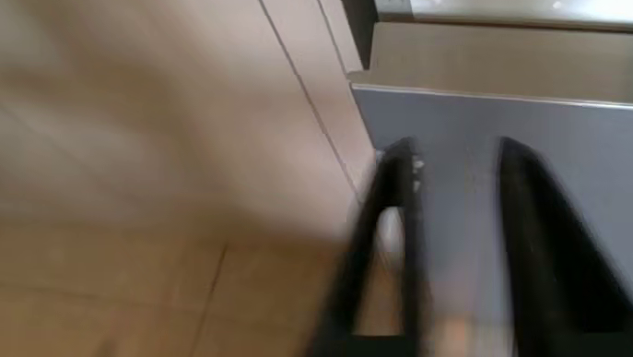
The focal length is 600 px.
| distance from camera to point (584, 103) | 361 mm. |
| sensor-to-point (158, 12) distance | 532 mm. |
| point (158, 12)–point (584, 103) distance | 363 mm. |
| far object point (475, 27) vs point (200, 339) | Point (200, 339). |
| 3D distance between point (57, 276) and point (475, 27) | 1173 mm. |
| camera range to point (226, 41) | 548 mm. |
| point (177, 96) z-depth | 673 mm. |
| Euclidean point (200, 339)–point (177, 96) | 640 mm. |
